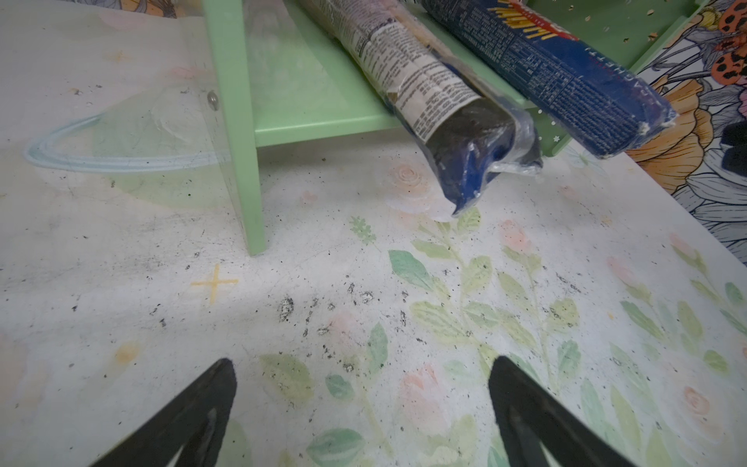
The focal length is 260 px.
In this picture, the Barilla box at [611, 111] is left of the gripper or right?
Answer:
From what I can see, right.
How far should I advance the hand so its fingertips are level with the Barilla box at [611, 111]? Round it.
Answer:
Around 0.16 metres to go.
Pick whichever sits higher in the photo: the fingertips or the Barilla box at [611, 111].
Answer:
The Barilla box at [611, 111] is higher in the photo.
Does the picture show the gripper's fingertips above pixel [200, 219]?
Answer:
No.
